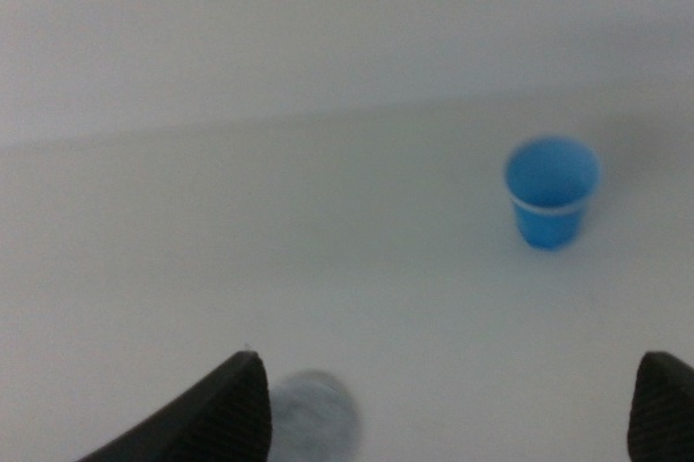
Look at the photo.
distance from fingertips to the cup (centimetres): 37.6
